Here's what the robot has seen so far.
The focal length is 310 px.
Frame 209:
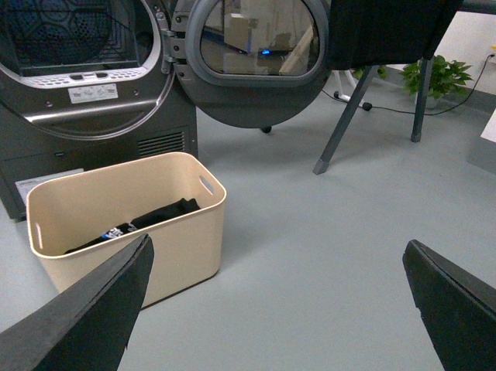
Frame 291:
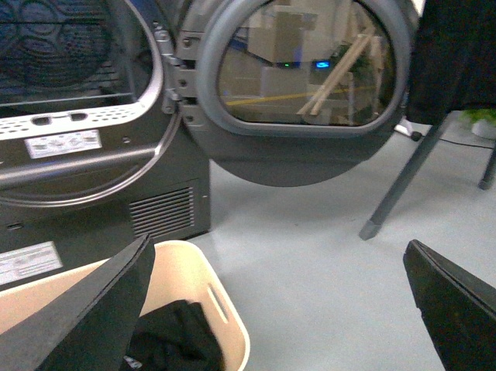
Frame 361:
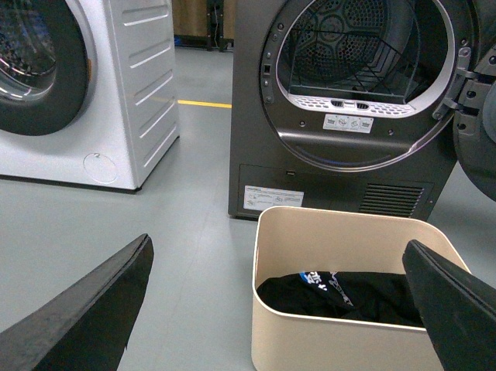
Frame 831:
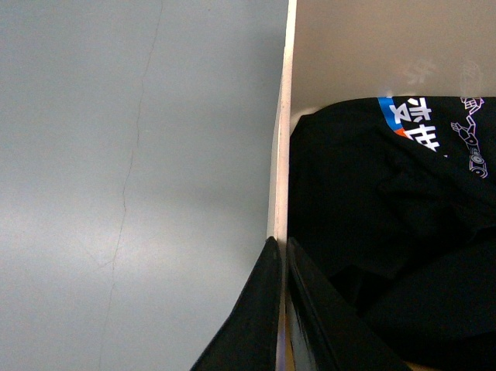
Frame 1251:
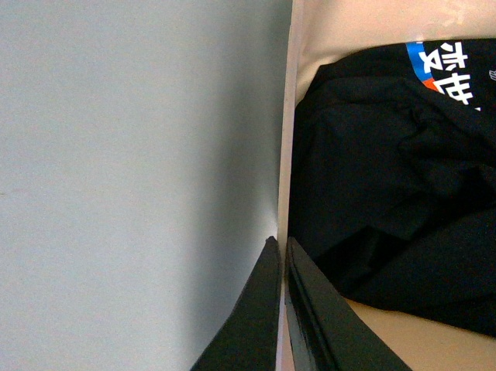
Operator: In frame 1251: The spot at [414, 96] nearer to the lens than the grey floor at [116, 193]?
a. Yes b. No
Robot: a.
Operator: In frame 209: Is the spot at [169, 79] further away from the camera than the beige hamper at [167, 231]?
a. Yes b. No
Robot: a.
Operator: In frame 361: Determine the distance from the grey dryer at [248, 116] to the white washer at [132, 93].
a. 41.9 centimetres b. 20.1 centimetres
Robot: a.
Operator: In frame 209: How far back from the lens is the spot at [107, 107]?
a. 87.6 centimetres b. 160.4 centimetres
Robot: a.
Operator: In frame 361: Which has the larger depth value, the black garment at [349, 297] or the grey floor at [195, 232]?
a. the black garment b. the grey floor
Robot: b.
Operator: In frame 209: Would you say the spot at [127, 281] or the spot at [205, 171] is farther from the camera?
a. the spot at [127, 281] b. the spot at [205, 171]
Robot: b.
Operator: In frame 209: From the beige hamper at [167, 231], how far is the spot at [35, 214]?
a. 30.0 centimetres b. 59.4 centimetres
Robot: a.
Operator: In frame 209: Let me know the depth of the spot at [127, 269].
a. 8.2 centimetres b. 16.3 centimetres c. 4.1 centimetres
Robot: a.
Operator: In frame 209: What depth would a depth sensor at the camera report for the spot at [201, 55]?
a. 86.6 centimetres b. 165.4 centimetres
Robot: a.
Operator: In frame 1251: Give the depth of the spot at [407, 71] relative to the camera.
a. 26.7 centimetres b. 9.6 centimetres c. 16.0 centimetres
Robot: a.
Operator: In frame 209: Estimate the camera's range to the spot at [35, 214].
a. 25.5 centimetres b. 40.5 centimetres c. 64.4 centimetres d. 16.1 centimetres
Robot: c.
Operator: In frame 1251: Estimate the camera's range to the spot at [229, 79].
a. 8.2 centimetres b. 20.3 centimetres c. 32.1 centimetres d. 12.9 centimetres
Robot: c.
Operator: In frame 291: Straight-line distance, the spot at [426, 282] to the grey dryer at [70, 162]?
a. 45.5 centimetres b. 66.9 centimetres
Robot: b.
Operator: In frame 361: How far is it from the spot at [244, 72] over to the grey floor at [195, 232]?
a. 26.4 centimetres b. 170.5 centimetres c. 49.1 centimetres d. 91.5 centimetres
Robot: c.
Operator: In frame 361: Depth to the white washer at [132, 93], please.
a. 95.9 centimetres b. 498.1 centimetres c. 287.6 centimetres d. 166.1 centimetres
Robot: a.
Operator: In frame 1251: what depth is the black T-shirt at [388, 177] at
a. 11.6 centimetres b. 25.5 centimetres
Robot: b.
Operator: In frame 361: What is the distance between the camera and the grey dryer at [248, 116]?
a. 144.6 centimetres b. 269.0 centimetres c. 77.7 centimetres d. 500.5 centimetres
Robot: c.
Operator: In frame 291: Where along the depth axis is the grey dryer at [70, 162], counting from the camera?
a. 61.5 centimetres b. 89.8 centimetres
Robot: a.
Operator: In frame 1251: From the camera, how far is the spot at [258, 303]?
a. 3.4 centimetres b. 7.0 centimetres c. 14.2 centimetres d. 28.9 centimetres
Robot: b.
